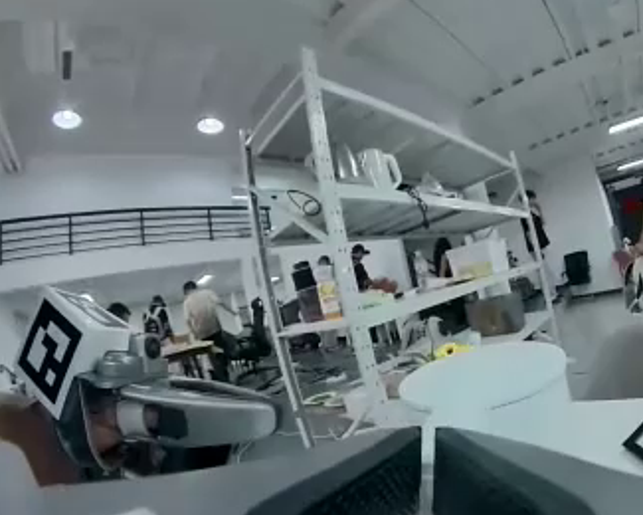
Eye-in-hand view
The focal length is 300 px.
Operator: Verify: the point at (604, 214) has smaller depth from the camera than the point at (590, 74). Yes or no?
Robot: no
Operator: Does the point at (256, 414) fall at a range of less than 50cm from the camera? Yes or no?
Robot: yes
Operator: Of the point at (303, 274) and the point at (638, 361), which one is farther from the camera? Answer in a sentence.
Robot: Between the point at (638, 361) and the point at (303, 274), the object deeper in the scene is the point at (303, 274).
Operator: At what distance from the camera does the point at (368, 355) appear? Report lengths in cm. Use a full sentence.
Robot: The distance between the camera and the point at (368, 355) comes out to 88cm.
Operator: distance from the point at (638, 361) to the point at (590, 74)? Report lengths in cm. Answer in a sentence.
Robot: The Euclidean distance from the point at (638, 361) to the point at (590, 74) measures 295cm.
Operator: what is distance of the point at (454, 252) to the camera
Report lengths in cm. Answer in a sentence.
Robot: Looking through the camera, the point at (454, 252) is about 170cm away.
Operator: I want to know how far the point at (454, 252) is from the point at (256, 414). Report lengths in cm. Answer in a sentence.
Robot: The real-world distance between the point at (454, 252) and the point at (256, 414) is approximately 174cm.
